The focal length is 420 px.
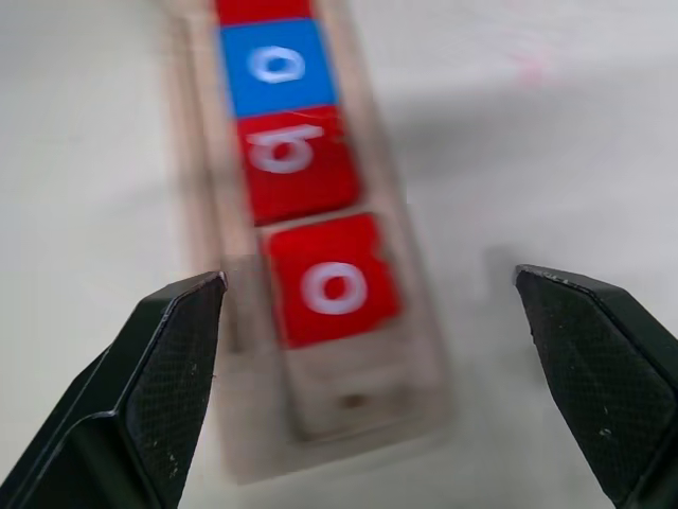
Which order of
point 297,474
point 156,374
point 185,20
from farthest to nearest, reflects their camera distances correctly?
point 185,20, point 297,474, point 156,374

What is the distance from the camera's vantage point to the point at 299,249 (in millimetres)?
123

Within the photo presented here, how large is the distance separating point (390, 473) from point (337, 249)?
64 millimetres

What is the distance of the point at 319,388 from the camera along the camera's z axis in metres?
0.117

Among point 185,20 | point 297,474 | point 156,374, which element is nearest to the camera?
point 156,374

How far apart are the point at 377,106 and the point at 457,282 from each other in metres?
0.067

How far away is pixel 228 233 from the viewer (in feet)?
0.418

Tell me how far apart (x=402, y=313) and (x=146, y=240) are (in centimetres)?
8.2

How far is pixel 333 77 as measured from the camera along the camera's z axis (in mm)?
140

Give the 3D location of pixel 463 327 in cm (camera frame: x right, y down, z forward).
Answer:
(4.0, 2.3, 12.9)

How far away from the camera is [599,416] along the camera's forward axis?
0.235 ft

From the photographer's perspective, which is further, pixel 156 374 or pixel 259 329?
pixel 259 329

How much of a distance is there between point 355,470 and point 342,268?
5.6 centimetres

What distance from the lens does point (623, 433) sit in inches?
2.59

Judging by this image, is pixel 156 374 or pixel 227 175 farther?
pixel 227 175

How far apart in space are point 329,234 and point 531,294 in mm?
57

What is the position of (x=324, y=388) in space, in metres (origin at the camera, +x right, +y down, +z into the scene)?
(-0.003, 0.038, 0.118)

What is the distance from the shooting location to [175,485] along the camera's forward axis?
0.067m

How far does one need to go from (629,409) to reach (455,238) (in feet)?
0.259

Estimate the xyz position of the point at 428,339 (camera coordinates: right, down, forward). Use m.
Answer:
(0.028, 0.026, 0.125)

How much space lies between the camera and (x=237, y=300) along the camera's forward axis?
0.403 feet

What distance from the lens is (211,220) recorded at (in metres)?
0.129
